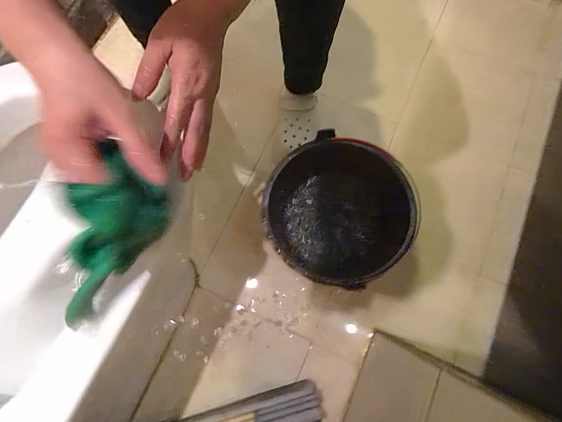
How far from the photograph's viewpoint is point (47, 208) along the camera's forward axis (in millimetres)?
486

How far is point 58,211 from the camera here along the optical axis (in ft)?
1.63

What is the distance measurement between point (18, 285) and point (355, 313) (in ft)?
2.09

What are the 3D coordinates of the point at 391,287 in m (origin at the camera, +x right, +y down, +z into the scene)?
(0.265, 0.185, 0.689)

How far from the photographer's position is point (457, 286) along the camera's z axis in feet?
2.24

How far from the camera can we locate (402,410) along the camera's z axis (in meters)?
0.53

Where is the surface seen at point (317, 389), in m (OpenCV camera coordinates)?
(0.078, 0.381, 0.611)

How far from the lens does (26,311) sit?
0.46m

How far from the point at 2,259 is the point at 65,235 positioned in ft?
0.29

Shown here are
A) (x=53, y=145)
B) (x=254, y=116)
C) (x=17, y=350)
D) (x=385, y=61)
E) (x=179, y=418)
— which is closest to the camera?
(x=53, y=145)

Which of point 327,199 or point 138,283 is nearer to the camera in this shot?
point 138,283

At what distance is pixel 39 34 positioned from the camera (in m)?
0.21

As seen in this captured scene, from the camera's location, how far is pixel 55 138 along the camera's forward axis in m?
0.20

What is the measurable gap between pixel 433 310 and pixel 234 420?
19.41 inches

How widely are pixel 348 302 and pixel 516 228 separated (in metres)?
0.41

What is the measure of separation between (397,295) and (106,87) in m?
0.69

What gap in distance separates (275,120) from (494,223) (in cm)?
58.9

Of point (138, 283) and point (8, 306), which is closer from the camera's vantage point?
point (138, 283)

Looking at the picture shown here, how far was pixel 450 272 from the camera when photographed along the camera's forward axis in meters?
0.70

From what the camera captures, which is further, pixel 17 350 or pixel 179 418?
pixel 179 418

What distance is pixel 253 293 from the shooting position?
0.68m

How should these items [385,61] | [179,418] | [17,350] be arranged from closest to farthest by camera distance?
[17,350] → [179,418] → [385,61]

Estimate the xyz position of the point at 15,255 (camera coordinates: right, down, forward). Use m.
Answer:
(-0.422, 0.070, 0.455)
